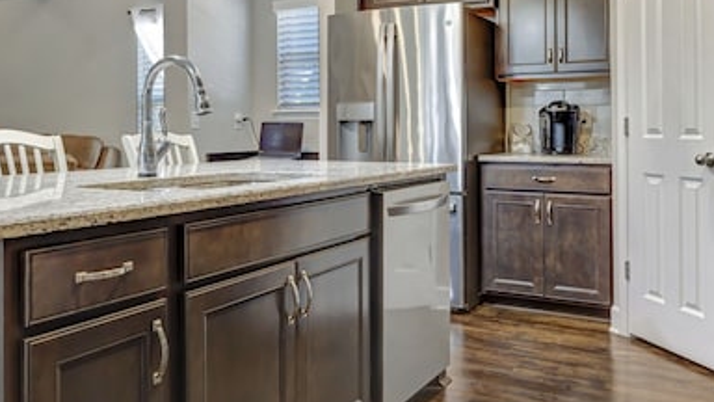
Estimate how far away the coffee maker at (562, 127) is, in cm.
428.5
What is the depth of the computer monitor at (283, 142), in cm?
519.9
